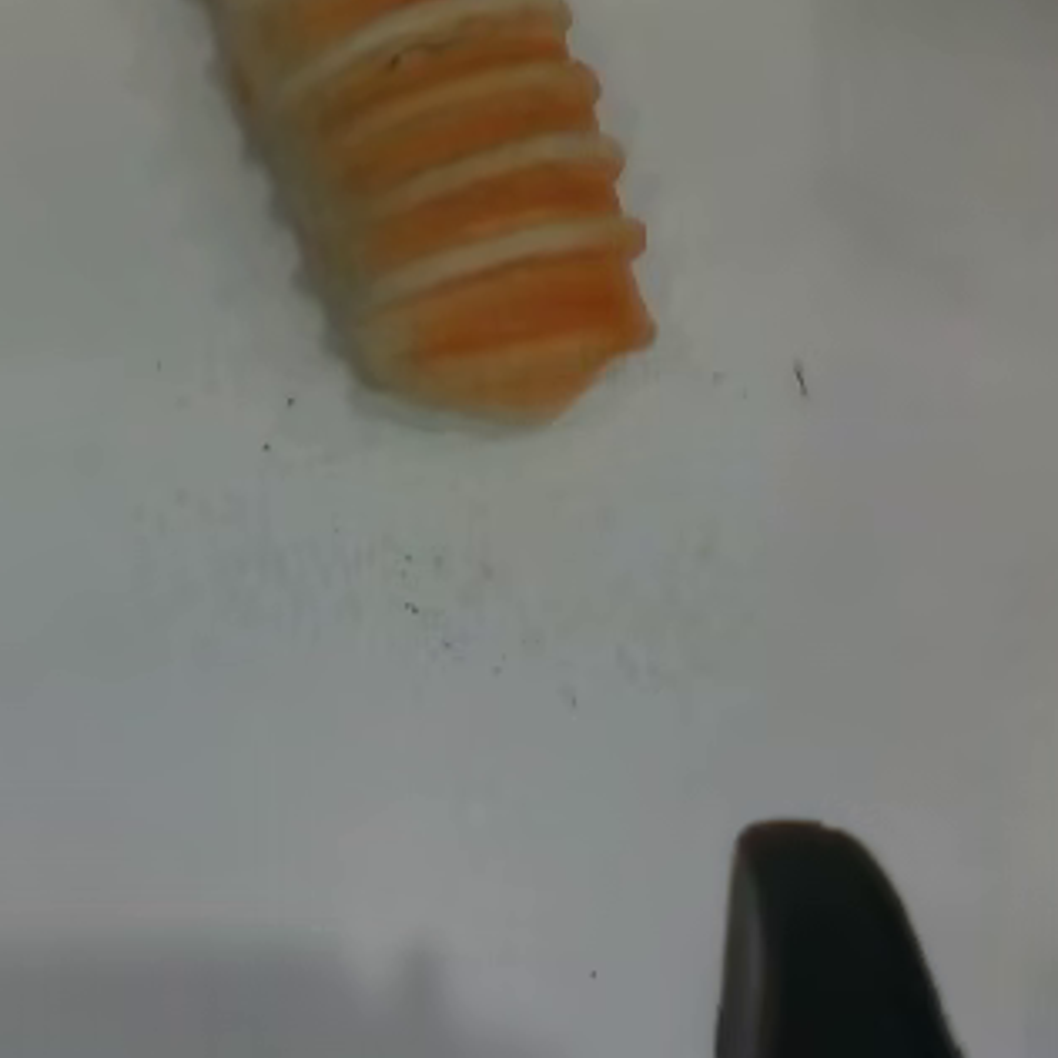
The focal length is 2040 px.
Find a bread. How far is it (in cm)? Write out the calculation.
Location: (416, 95)
Endpoints: (252, 124), (561, 3)
Apparent size = √((561 - 252)² + (124 - 3)²) = 332 px
Physical size ≈ 6.3 cm
Distance = focal length × physical size / apparent size = 2040 × 6.3 / 332 = 38.7 cm
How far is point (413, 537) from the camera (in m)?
0.397
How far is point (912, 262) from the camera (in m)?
0.423
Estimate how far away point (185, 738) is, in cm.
38.3
